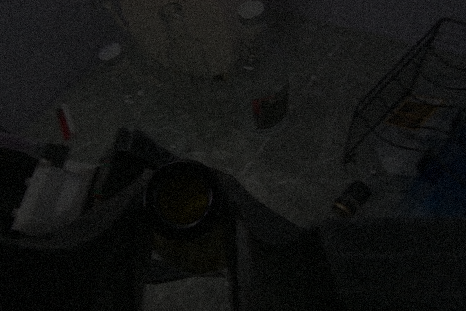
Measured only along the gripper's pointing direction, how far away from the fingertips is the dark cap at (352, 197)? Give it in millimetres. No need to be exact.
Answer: 115 mm in the pointing direction.
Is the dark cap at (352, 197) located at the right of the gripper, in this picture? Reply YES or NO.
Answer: YES.
